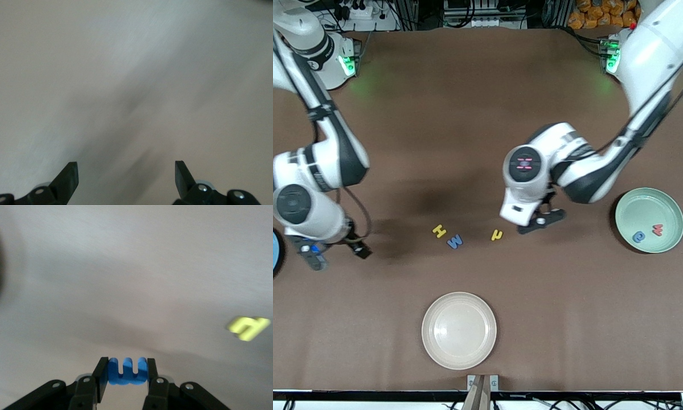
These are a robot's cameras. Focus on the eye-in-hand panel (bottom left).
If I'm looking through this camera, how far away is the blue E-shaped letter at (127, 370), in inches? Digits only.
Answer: 5.9
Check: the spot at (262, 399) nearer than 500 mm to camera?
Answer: yes
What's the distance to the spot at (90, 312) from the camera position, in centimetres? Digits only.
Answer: 22.7
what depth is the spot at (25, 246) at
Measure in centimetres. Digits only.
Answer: 22.5
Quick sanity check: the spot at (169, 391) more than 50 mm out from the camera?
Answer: yes
